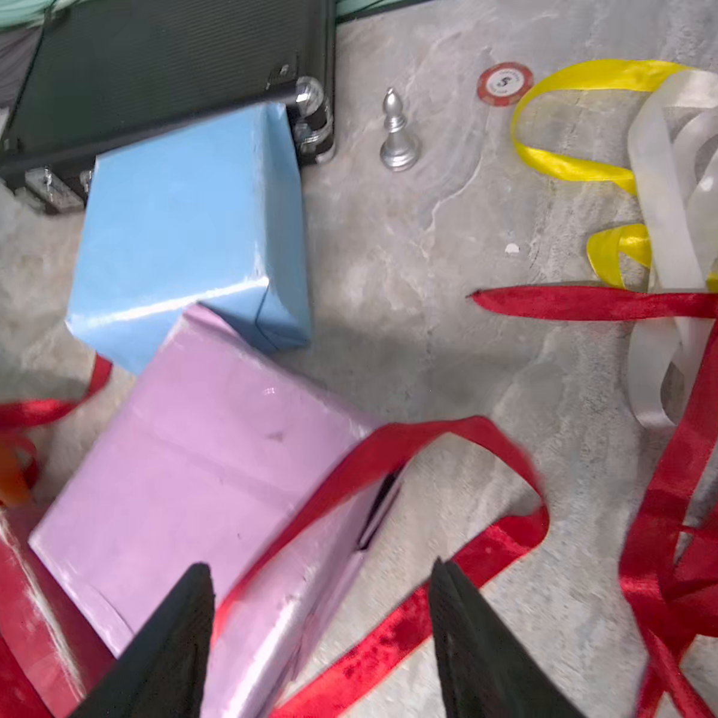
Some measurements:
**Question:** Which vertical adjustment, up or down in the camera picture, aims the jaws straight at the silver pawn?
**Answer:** Up.

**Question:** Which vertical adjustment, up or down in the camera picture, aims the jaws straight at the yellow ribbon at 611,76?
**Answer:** Up.

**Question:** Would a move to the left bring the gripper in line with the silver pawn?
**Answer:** No.

